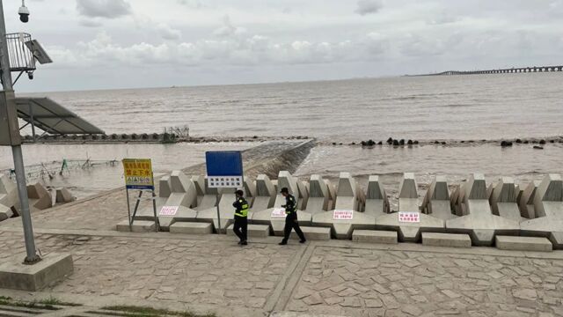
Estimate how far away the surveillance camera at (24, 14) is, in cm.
763.3
